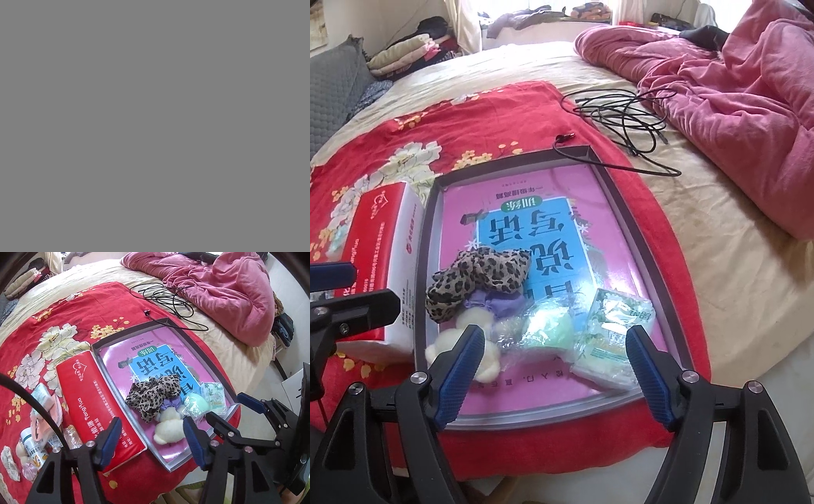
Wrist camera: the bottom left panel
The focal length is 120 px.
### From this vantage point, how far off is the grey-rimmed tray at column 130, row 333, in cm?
29.6

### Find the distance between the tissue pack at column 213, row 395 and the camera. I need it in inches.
9.4

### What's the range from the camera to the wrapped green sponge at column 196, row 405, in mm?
209

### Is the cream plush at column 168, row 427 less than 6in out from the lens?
No

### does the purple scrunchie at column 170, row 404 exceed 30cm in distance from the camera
No

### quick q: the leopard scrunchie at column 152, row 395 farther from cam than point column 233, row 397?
No

